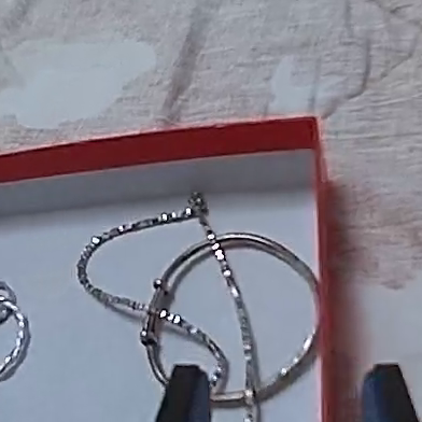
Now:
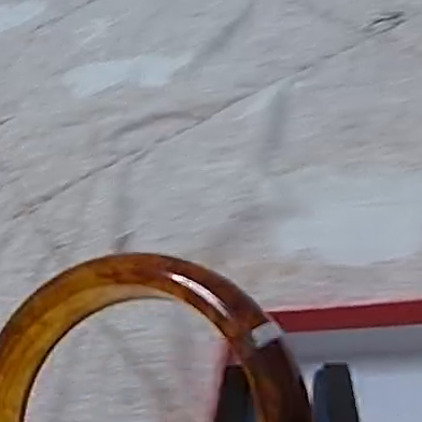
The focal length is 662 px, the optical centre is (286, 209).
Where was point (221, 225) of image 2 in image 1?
out of view
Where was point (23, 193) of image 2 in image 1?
out of view
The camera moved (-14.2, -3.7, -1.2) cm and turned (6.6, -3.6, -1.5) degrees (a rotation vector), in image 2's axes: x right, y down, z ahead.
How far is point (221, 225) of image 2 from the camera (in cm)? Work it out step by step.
Same point in image 1: out of view, so can't triangulate
Estimated depth ≈ 38.4 cm
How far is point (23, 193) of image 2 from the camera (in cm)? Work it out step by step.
Same point in image 1: out of view, so can't triangulate
Estimated depth ≈ 45.6 cm
